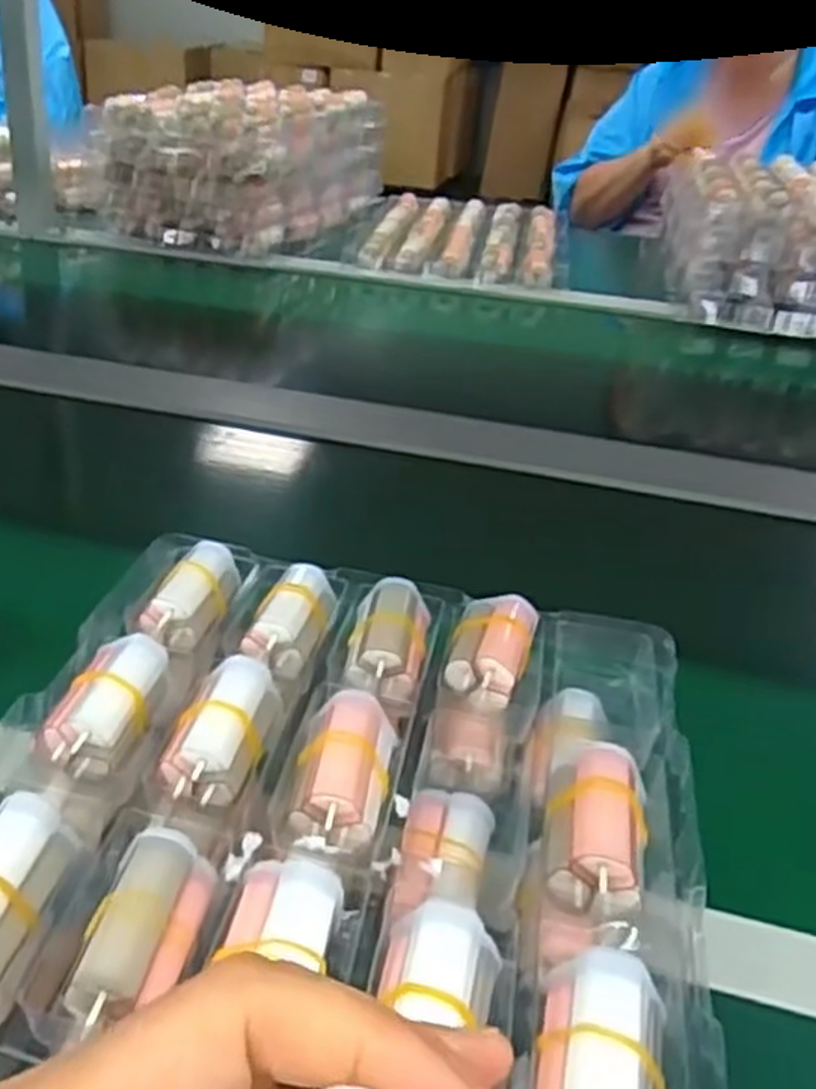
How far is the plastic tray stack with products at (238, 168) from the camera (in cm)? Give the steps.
Endpoints: (98, 161), (381, 161)
True size ≈ 38.7 cm
Size in the image = 381 - 98 = 283 px
Focal length ≈ 940 px
Distance = focal length × true size / size in the image = 940 × 38.7 / 283 = 128.5 cm
